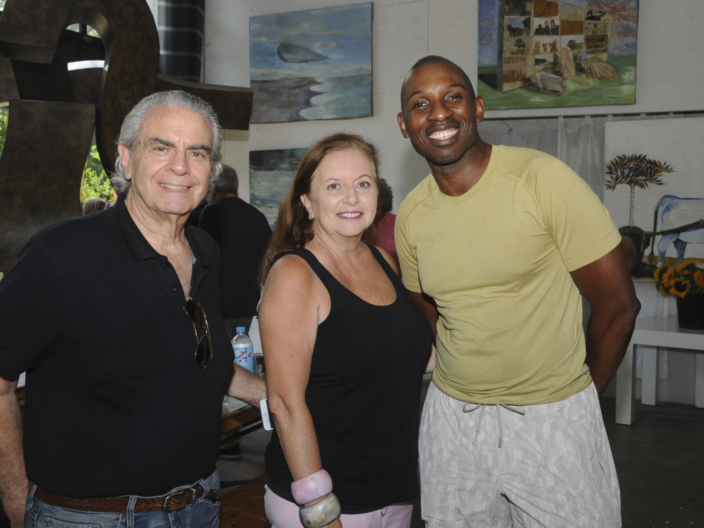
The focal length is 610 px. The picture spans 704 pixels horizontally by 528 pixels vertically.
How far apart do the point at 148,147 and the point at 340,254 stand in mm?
576

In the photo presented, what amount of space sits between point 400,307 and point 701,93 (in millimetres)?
5076

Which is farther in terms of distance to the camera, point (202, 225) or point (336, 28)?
point (336, 28)

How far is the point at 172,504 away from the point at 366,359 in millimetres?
558

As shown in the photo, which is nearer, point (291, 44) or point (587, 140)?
point (587, 140)

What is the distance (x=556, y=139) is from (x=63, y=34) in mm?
4706

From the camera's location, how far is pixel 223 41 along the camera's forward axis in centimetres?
734

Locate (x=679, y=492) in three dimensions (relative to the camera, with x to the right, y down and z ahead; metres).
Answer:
(1.98, 1.38, 3.69)

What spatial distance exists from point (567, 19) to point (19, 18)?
477cm

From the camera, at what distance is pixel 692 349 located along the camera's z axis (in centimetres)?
521

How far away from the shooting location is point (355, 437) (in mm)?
1543

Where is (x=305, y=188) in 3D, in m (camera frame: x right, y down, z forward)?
(-0.13, -0.21, 1.71)

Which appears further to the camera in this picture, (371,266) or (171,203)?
(371,266)

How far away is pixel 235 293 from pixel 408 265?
2944mm

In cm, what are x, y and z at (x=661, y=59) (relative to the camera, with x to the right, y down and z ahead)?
(281, -186, 556)

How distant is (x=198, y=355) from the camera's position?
1.41 meters

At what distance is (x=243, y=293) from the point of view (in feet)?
15.3

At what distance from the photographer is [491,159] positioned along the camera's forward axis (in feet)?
5.42

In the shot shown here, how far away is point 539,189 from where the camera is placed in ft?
5.04

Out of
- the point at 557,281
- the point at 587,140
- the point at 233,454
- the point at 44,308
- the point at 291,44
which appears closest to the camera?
the point at 44,308

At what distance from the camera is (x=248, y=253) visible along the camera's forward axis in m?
4.65

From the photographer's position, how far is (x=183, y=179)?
144 cm

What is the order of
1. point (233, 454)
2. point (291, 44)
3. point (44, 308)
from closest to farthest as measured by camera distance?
point (44, 308), point (233, 454), point (291, 44)
